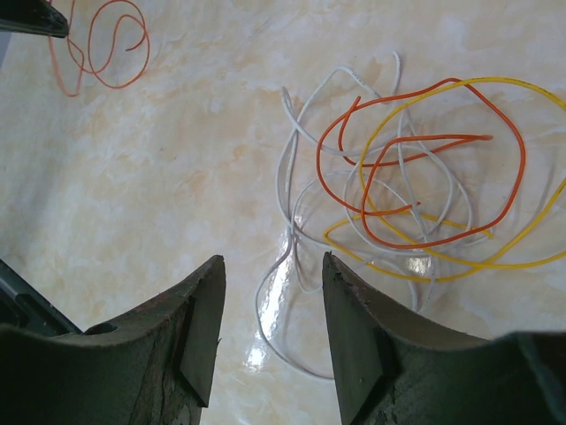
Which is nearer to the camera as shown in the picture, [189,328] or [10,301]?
[189,328]

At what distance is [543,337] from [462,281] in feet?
0.533

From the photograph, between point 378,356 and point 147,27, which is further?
point 147,27

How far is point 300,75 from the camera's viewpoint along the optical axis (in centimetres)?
25.7

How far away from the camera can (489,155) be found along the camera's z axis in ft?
0.601

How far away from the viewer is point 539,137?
173 millimetres

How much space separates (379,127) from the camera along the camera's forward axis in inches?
8.49

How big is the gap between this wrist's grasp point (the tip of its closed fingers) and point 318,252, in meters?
0.081

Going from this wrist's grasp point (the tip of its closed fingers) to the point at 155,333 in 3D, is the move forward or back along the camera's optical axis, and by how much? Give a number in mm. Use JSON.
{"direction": "back", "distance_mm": 80}

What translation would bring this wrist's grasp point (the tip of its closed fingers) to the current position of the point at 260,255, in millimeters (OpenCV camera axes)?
(-12, 8, 99)

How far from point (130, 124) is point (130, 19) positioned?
13.8 cm

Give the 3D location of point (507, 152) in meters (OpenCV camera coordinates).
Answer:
(0.117, -0.033, 0.179)

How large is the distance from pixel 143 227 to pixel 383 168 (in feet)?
0.734

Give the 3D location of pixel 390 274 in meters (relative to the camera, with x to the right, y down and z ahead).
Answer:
(0.062, 0.034, 0.198)

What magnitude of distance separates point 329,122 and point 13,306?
444 millimetres

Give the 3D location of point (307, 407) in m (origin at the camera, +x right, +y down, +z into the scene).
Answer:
(0.015, 0.118, 0.211)

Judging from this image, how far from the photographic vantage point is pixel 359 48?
0.235 m

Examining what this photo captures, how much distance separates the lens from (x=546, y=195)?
0.549 ft

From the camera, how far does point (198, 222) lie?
286 mm

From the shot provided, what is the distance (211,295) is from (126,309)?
0.788 feet

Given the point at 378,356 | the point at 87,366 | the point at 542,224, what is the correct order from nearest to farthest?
the point at 87,366
the point at 378,356
the point at 542,224

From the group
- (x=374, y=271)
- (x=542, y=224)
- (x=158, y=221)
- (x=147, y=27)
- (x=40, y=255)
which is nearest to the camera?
(x=542, y=224)

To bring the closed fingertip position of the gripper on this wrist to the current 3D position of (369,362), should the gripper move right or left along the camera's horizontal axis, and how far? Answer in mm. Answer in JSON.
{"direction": "right", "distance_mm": 22}

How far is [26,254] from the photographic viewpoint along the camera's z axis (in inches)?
17.09

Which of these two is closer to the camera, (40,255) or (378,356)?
(378,356)

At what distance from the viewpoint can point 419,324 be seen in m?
0.078

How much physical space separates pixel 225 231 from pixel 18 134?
0.446 metres
